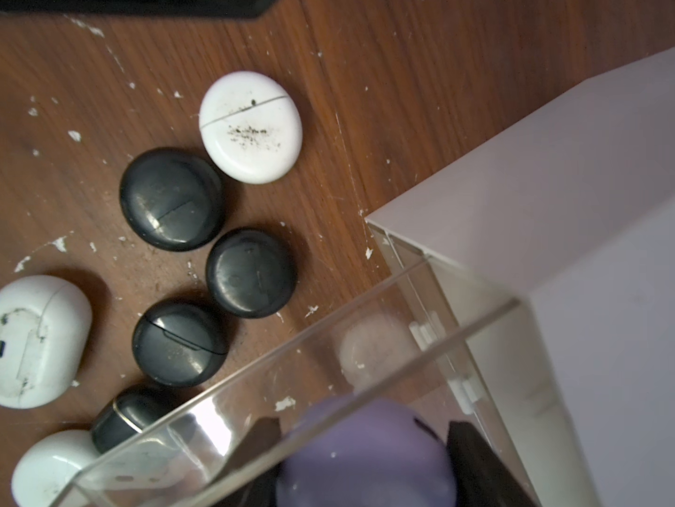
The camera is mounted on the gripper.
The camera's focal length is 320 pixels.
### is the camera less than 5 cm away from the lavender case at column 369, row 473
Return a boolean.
False

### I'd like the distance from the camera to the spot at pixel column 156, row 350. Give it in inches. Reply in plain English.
In this image, the depth of the spot at pixel column 156, row 350 is roughly 6.9 in.

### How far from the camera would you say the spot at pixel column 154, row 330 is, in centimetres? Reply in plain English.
The depth of the spot at pixel column 154, row 330 is 17.3 cm.

